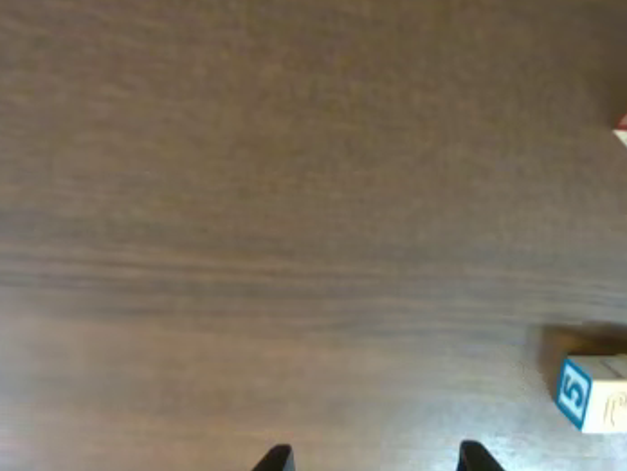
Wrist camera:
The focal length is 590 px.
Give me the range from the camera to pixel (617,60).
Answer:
269 millimeters
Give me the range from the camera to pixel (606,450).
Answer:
313 millimeters
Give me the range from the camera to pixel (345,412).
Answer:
294 millimeters
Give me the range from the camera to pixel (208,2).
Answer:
252 millimeters
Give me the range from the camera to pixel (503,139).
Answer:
273 millimeters
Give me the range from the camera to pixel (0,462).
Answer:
285 millimeters
